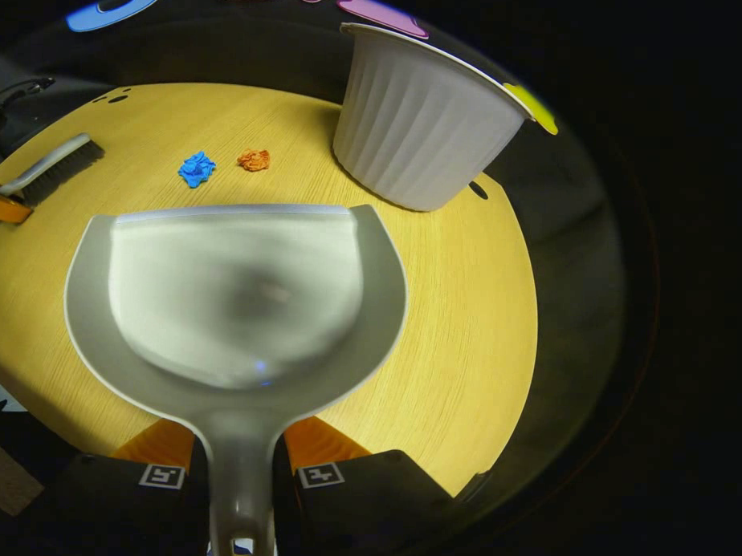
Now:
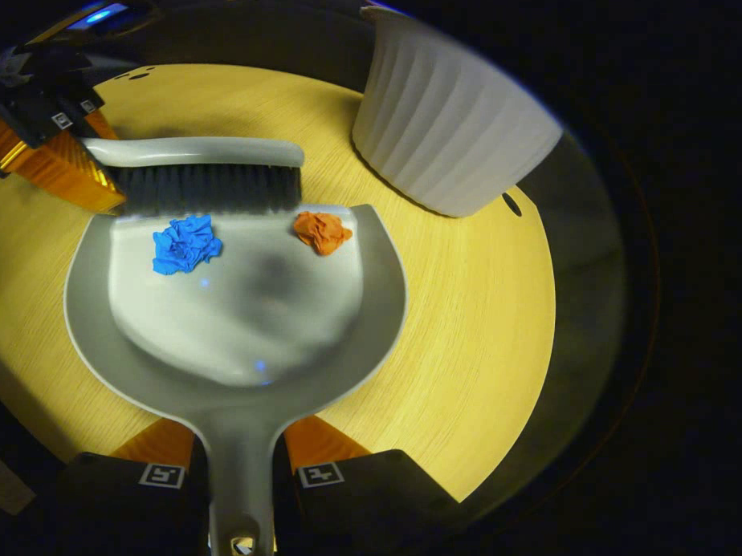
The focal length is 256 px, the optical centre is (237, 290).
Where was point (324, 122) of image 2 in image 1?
[305, 135]
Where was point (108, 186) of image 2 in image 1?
moved
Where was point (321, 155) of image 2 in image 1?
[310, 169]
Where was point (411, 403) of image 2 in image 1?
[420, 363]
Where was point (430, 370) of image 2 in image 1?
[429, 335]
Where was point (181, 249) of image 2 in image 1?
moved
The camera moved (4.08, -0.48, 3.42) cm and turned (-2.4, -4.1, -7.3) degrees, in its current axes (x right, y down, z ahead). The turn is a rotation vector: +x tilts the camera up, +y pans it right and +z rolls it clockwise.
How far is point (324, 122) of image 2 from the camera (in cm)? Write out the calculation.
Same point in image 1: (305, 135)
Lens distortion: too large to triangulate
Depth by eye ≈ 24.9 cm
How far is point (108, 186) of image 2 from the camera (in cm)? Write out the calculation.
Same point in image 1: it moved, so can't triangulate
Depth by eye ≈ 13.2 cm
